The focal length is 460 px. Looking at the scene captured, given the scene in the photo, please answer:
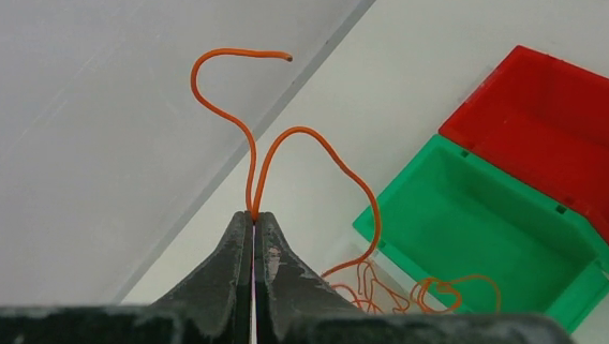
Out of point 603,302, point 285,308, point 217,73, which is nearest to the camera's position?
point 285,308

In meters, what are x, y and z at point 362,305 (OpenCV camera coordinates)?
(0.057, 0.134, 0.474)

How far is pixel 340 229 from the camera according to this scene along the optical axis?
0.527 meters

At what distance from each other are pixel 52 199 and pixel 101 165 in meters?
0.063

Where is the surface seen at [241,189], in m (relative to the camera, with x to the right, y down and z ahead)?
(-0.083, 0.022, 0.600)

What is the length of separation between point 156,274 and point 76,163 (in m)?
0.187

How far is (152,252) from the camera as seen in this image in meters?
0.603

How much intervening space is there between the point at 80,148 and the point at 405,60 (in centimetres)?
40.5

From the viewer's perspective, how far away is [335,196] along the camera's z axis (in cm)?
54.8

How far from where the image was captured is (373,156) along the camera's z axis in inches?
21.79

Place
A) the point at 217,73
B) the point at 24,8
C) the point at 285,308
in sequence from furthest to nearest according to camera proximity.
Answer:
the point at 217,73 > the point at 24,8 > the point at 285,308

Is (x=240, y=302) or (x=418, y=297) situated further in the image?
(x=418, y=297)

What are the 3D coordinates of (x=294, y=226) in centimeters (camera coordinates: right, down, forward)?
(-1.3, 6.4, 54.8)

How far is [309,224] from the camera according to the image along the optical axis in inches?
21.38

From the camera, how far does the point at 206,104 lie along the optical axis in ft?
1.817

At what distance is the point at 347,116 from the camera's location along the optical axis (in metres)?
0.594

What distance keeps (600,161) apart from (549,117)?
6.5 centimetres

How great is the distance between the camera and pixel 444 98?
0.556 meters

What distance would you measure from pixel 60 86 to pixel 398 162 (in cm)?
36.7

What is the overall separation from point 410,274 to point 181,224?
1.075 ft

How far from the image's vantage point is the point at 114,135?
1.616 feet

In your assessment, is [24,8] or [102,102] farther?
[102,102]

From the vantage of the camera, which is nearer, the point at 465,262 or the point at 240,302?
the point at 240,302
